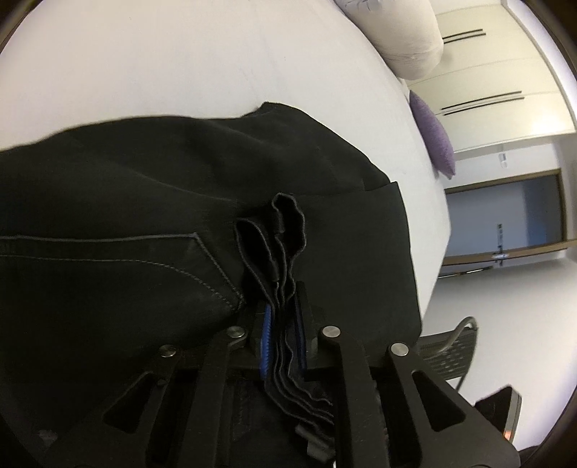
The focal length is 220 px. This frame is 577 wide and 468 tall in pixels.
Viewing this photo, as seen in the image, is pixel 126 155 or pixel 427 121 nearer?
pixel 126 155

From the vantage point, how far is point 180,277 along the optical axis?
10.2cm

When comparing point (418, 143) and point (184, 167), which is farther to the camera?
point (418, 143)

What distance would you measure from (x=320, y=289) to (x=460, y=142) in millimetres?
2312

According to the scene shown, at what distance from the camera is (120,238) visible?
0.082 metres

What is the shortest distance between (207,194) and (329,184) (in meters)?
0.114

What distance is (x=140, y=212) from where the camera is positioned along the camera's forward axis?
0.089 metres

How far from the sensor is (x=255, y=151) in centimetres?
14.0

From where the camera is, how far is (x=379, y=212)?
231mm

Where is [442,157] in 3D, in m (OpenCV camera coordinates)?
(0.756, -0.369, 0.821)

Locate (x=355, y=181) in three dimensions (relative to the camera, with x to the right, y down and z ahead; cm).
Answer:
(7.6, -5.7, 22.4)

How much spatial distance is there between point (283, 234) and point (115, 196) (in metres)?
0.101

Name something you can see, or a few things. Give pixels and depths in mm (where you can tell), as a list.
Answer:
- purple cushion (435, 133): 822 mm
- chair (450, 353)
- white bed (180, 54)

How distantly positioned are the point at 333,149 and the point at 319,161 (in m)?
0.039

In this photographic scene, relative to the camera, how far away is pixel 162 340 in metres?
0.090

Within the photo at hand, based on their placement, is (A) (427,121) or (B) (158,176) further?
(A) (427,121)

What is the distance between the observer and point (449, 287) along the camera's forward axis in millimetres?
1850

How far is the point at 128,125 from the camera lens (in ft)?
0.298
